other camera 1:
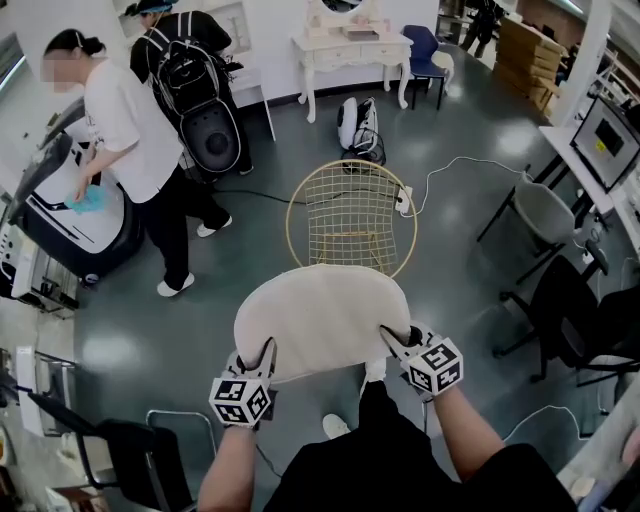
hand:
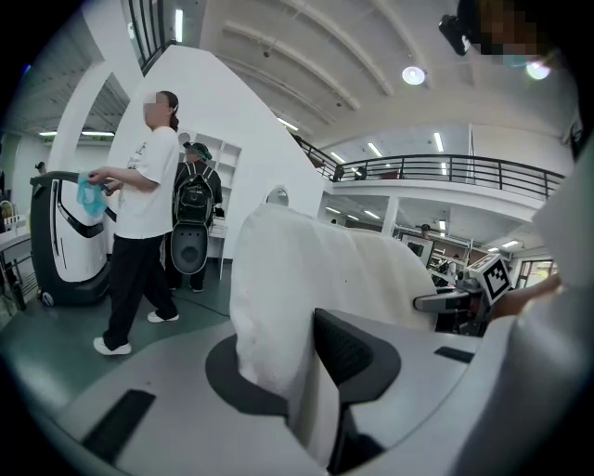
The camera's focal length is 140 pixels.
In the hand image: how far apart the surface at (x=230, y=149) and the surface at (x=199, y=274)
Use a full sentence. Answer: The real-world distance between the surface at (x=230, y=149) and the surface at (x=199, y=274) is approximately 1.75 m.
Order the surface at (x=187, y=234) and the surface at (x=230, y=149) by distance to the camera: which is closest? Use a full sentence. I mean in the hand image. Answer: Of the two, the surface at (x=187, y=234) and the surface at (x=230, y=149), the one nearest the camera is the surface at (x=187, y=234).
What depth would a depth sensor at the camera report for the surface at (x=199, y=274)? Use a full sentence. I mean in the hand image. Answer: The surface at (x=199, y=274) appears at a camera distance of 1.28 m.
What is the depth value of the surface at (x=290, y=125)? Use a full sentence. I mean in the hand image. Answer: The estimated depth of the surface at (x=290, y=125) from the camera is 5.24 m.
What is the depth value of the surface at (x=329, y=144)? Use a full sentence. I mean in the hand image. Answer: From where the picture was taken, the surface at (x=329, y=144) is about 5.14 m away.
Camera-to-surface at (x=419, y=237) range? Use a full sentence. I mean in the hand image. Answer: The distance from the camera to the surface at (x=419, y=237) is 1.34 m.
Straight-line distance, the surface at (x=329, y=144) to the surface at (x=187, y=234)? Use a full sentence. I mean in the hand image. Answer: A string stretched from the surface at (x=329, y=144) to the surface at (x=187, y=234) would measure 6.13 m.
